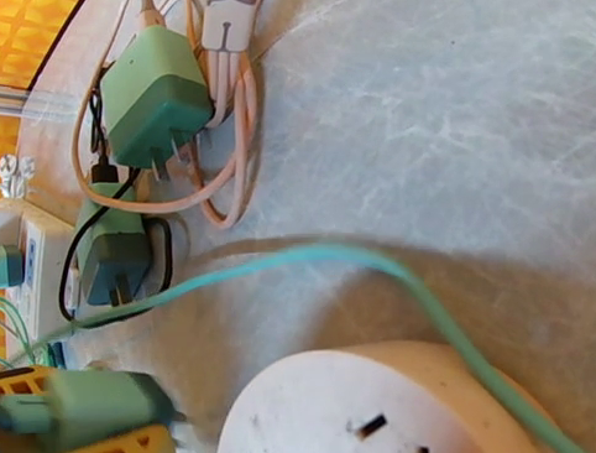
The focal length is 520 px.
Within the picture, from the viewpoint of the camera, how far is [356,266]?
13.8 cm

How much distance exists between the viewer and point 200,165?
0.685ft

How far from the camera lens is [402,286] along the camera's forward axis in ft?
0.414

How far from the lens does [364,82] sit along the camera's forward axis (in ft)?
0.473

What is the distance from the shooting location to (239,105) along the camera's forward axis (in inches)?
6.81

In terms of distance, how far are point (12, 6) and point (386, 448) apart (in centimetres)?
63.5

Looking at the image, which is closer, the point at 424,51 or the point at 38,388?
the point at 424,51

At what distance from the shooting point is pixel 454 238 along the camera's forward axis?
0.381 feet

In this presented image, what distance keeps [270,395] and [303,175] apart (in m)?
0.071

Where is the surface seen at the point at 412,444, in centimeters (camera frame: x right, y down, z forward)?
(1.9, 3.7, 8.2)

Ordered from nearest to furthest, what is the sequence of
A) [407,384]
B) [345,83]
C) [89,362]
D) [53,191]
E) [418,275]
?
[407,384] → [418,275] → [345,83] → [89,362] → [53,191]

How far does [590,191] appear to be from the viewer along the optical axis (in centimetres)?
9.2

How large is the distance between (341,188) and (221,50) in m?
0.059

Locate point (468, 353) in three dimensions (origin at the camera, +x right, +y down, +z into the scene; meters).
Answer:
(0.035, 0.026, 0.103)

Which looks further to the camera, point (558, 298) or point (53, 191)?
point (53, 191)

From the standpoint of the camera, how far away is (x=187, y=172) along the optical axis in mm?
217

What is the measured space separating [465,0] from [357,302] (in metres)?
0.085

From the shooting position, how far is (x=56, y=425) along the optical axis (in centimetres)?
14.1

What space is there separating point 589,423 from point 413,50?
0.101 m

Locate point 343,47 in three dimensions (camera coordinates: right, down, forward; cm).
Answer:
(1.2, -5.5, 15.3)

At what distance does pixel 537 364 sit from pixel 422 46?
0.085 metres

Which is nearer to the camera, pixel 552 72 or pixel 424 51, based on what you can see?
pixel 552 72

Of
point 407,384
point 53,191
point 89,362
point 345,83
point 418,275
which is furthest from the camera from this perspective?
point 53,191
